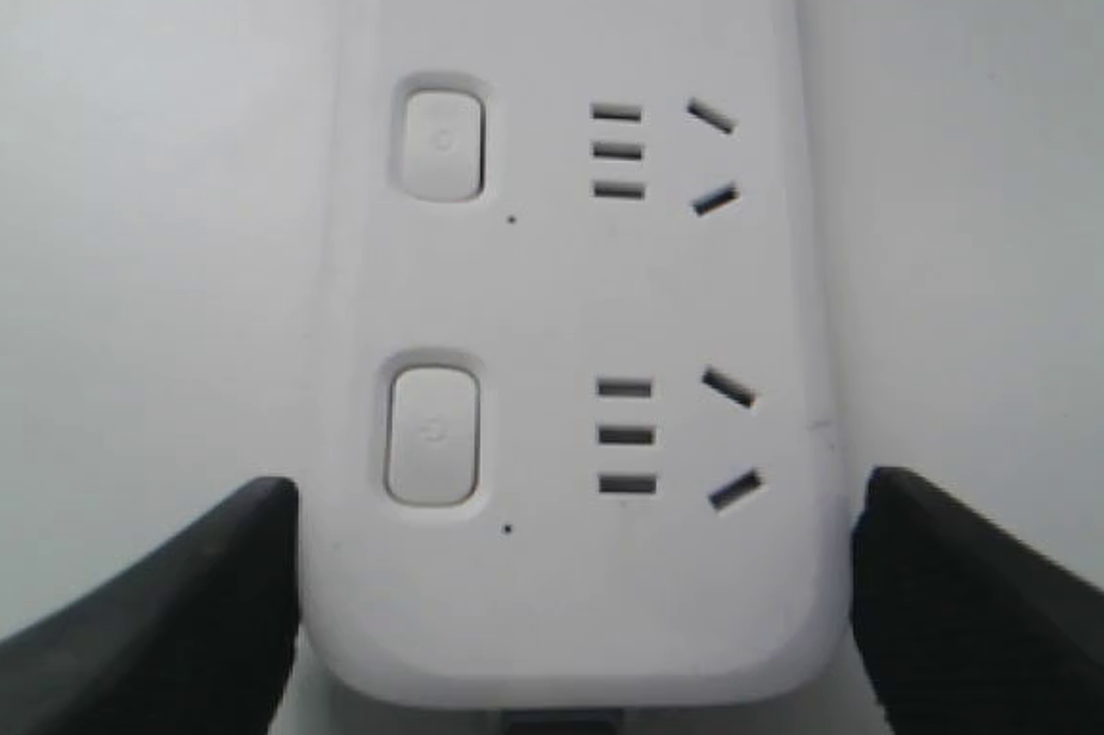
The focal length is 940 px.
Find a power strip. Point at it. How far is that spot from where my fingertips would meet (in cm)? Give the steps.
Where the fingertips would meet: pixel (583, 579), depth ≈ 12.0 cm
Power strip: pixel (576, 504), depth ≈ 11.7 cm
Ahead = object depth - fingertip depth = 11.7 - 12.0 = -0.3 cm
Right of the fingertips ≈ -0.1 cm
Down from the fingertips ≈ -1.0 cm
Straight-line distance = √(ahead² + right² + down²) = √((-0.3)² + (-0.1)² + (-1.0)²) = 1.0 cm
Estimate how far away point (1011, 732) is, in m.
0.06
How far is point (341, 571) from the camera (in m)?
0.09
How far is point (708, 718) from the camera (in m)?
0.14
